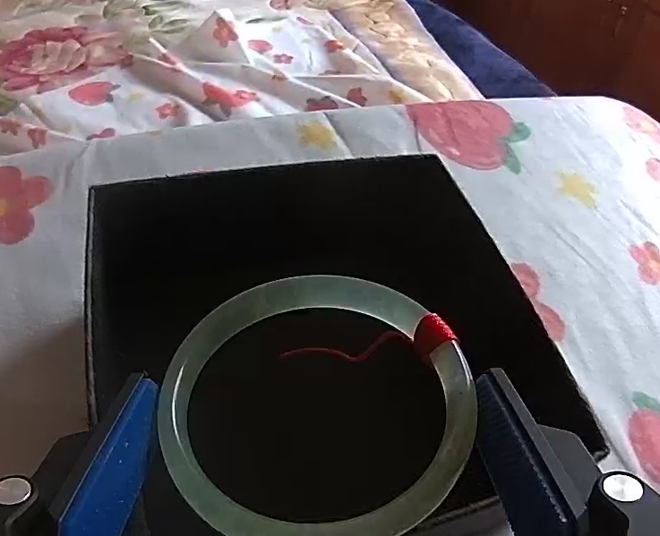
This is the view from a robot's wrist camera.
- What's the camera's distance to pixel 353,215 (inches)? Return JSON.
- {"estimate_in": 7.9}
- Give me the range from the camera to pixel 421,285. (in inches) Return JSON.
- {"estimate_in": 8.1}
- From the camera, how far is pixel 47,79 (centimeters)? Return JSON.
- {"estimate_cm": 77.5}
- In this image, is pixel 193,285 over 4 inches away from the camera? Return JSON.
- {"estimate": true}
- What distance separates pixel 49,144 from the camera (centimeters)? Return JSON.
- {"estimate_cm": 63.7}
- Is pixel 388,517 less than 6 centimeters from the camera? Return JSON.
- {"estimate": false}
